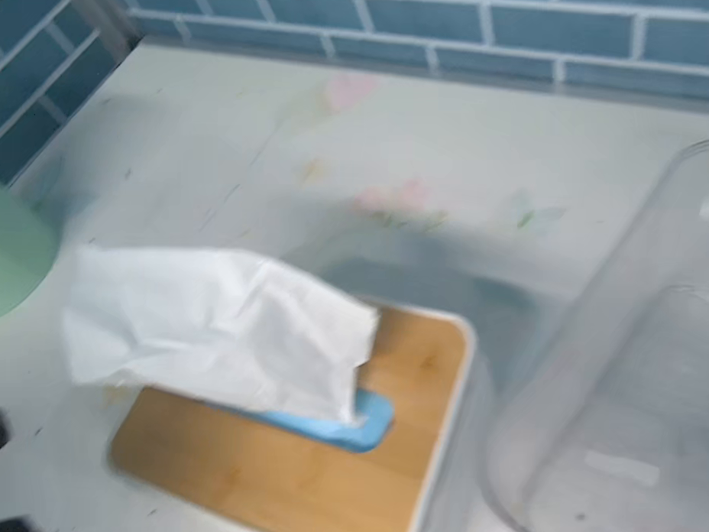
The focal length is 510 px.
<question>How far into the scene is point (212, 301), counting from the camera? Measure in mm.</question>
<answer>228 millimeters or so.</answer>
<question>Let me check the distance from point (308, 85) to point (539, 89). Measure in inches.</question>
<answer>Around 9.0 inches, point to point.</answer>
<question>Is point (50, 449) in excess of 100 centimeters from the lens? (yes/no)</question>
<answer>No.</answer>
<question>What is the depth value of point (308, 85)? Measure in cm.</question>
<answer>54.3 centimeters from the camera.</answer>
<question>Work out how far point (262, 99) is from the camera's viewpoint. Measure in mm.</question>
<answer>Roughly 555 millimeters.</answer>
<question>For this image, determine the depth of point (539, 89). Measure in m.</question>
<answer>The depth is 0.428 meters.</answer>
